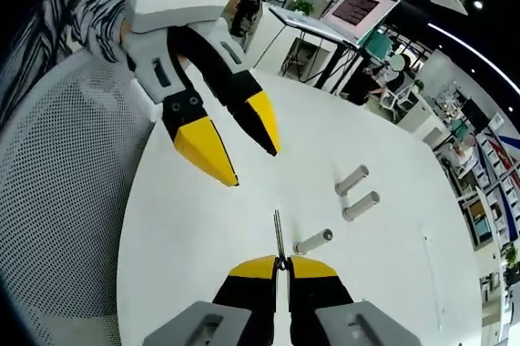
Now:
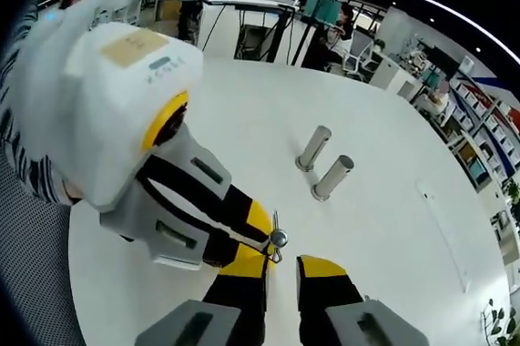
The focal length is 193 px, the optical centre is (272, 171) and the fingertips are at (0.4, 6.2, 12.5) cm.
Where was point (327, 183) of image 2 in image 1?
[356, 209]
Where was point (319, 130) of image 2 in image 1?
[360, 168]
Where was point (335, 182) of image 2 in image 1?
[362, 210]
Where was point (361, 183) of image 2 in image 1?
[379, 215]
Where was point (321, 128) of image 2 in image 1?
[362, 167]
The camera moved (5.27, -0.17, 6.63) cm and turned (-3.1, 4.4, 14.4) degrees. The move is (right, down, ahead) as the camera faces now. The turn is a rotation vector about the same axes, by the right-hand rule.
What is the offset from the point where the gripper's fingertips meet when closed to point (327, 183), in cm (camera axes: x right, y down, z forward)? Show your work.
In image 1: (356, 209)
Lens distortion: too large to triangulate
Estimated depth ≈ 21.5 cm
Right of the camera ≈ 6.3 cm
Down from the camera ≈ 1.3 cm
Offset = (right, down, depth) - fingertips = (6.3, 1.3, 21.5) - (0.4, 6.2, 12.5) = (5.9, -4.9, 9.0) cm
If I closed now, would that point be between the fingertips? no
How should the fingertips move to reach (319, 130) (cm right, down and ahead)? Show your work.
In image 1: (360, 168)
Lens distortion: too large to triangulate
Estimated depth ≈ 21.8 cm
Right of the camera ≈ 5.4 cm
Down from the camera ≈ -4.8 cm
Offset = (right, down, depth) - fingertips = (5.4, -4.8, 21.8) - (0.4, 6.2, 12.5) = (5.0, -11.0, 9.3) cm
If I closed now, would that point be between the fingertips? no
